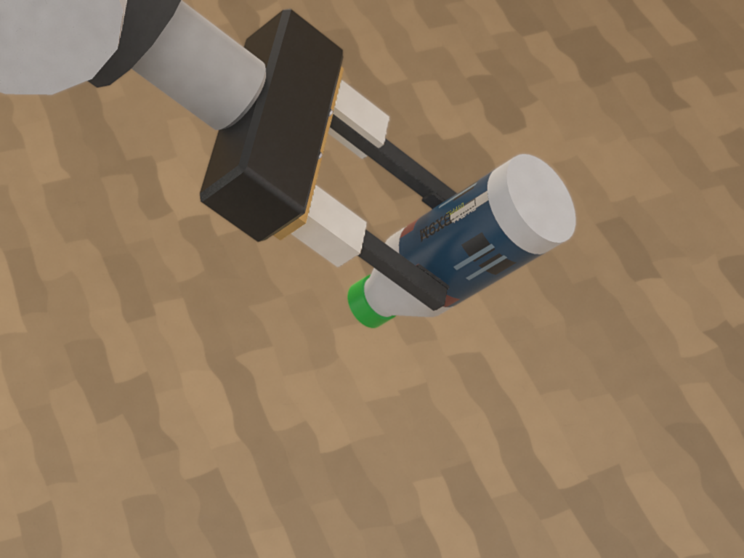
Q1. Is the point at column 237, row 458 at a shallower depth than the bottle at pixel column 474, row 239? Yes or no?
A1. No.

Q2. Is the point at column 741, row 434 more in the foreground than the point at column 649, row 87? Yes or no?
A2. Yes.

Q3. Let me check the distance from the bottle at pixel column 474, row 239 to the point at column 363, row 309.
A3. 10 cm.

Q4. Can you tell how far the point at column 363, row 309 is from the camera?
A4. 108 cm.

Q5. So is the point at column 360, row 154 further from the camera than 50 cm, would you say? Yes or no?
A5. Yes.

